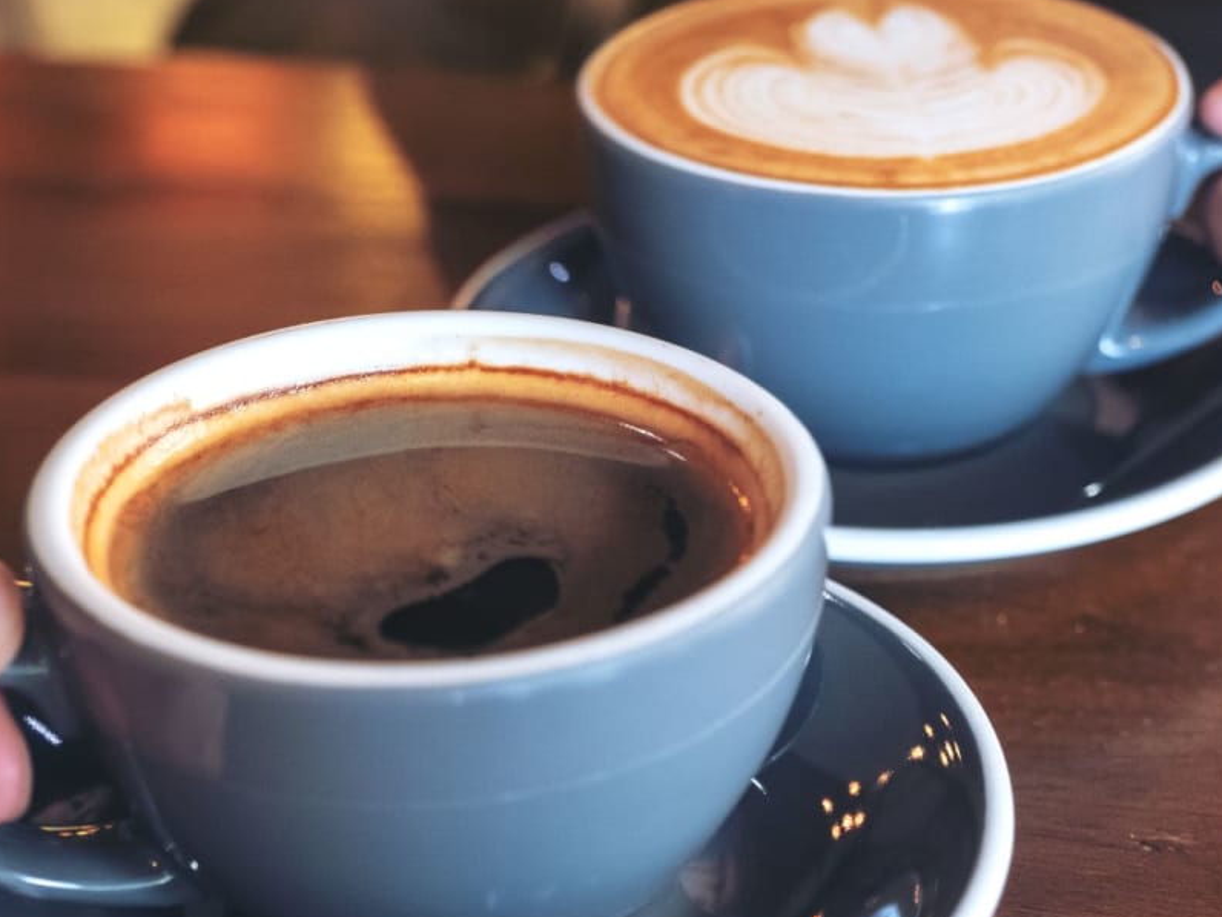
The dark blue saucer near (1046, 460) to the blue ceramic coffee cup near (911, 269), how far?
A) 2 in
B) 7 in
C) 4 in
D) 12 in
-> A
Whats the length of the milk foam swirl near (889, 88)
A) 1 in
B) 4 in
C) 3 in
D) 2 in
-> C
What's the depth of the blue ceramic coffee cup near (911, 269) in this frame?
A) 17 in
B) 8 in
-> A
